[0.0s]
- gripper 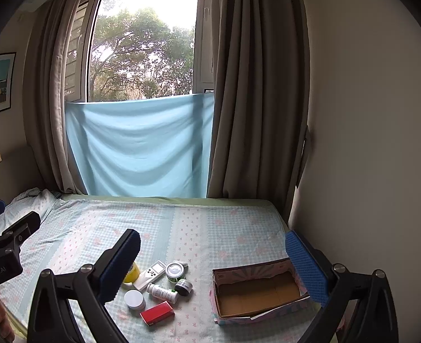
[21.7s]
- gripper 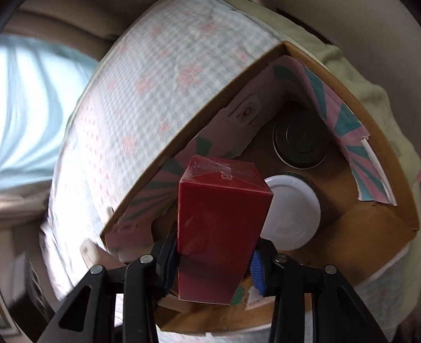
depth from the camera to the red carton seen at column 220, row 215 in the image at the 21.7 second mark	8.1 cm
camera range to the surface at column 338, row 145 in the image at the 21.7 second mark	14.0 cm
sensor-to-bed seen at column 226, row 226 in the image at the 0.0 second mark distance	78.9 cm
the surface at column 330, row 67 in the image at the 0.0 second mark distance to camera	53.8 cm
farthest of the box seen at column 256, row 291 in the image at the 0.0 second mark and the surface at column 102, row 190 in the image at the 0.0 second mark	the surface at column 102, row 190 in the image at the 0.0 second mark
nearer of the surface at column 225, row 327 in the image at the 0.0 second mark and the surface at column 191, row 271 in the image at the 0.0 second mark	the surface at column 225, row 327 in the image at the 0.0 second mark
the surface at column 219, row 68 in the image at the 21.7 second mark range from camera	22.2 cm
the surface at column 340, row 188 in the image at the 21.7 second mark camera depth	14.9 cm
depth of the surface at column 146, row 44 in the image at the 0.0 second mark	89.1 cm
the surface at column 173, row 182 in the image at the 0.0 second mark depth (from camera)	119.0 cm
